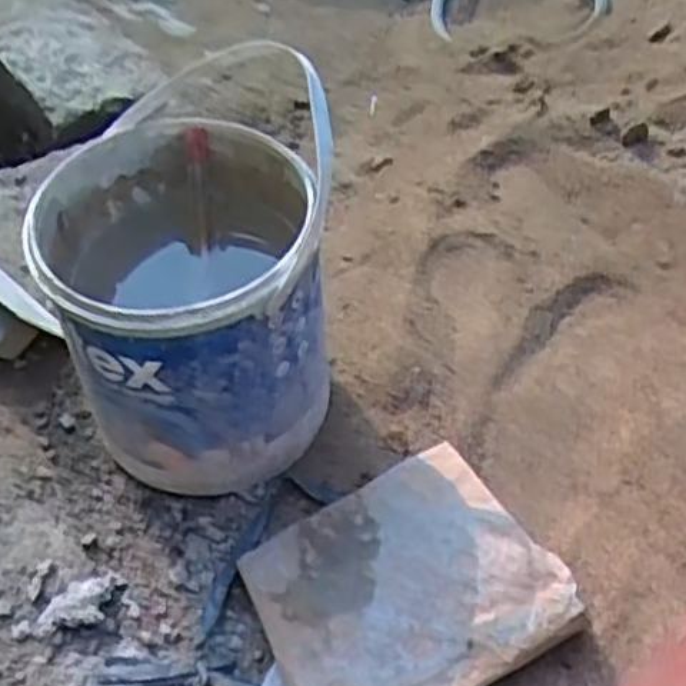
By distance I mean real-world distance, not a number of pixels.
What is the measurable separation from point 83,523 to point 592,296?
1.423ft

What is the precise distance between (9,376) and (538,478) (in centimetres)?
40.8

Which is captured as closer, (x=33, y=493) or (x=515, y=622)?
(x=515, y=622)

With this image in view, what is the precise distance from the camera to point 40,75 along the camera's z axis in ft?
3.236

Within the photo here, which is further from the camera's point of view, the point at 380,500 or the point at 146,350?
the point at 380,500

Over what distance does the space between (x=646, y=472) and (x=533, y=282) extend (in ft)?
0.649

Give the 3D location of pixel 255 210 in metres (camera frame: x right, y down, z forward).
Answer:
(-0.063, -0.094, 0.680)

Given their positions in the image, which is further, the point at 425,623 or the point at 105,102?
the point at 105,102

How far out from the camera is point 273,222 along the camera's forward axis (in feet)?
2.217

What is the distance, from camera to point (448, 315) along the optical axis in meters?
0.742

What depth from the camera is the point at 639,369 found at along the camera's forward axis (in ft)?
2.285

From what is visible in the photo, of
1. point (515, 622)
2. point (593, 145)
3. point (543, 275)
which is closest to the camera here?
point (515, 622)

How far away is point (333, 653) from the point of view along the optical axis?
55.3 centimetres

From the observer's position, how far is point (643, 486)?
626mm

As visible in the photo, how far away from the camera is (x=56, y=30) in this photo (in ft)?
3.377

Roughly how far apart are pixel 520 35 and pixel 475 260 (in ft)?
1.272

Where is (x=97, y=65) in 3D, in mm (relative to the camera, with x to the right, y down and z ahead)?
(-256, -290, 1009)

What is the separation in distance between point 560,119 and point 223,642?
1.825 ft

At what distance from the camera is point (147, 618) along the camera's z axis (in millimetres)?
625

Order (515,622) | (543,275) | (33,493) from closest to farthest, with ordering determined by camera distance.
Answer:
(515,622) < (33,493) < (543,275)

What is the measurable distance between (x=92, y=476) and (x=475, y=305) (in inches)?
12.66

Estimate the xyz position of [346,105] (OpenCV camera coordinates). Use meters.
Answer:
(0.004, -0.261, 1.046)

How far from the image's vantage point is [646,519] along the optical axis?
610 millimetres
